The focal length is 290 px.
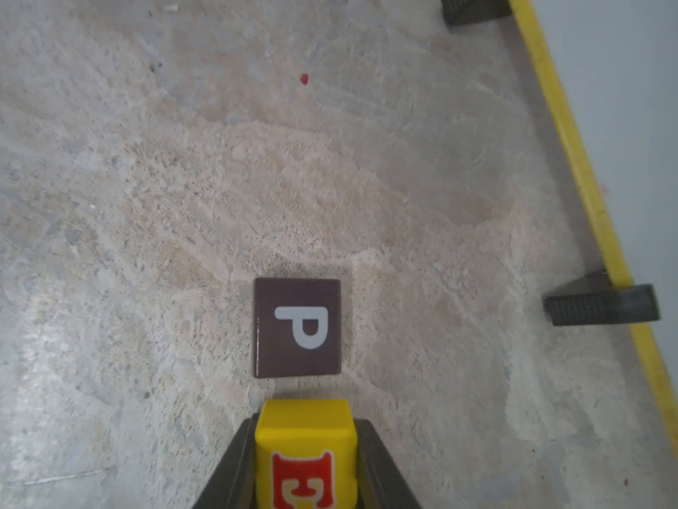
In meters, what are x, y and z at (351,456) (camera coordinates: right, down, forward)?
(0.003, 0.051, 0.075)

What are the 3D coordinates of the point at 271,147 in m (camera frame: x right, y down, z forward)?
(-0.030, -0.042, 0.121)

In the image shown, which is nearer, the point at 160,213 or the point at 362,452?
the point at 362,452

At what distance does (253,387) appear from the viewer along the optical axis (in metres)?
0.103

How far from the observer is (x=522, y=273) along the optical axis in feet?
0.507

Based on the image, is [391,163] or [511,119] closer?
[391,163]

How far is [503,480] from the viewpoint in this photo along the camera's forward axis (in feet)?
0.437

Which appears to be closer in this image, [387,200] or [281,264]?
[281,264]

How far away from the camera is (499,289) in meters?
0.149

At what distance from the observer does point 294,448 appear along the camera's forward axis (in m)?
0.073

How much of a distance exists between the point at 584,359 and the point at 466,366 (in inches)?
2.79

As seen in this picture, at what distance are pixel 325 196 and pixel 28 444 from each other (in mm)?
132

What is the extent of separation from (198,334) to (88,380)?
38 millimetres

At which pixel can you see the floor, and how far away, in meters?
(87, 220), 0.093 meters

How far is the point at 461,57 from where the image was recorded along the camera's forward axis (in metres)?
0.163

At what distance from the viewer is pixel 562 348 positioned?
6.13 inches

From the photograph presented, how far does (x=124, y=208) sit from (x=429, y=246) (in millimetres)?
128

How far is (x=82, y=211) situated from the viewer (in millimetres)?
93
